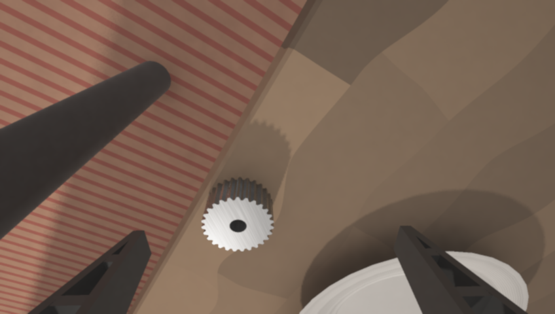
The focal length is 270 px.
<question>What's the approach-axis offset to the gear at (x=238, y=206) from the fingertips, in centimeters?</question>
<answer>about 2.9 cm</answer>
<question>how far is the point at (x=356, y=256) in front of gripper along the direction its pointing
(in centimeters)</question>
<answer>about 5.0 cm</answer>
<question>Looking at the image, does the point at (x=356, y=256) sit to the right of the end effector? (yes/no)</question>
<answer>yes</answer>
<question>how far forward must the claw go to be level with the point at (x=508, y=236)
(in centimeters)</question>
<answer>about 5.4 cm</answer>
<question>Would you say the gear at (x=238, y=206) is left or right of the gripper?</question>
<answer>left</answer>
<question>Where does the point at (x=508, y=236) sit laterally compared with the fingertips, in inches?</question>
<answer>right 6.2 in</answer>
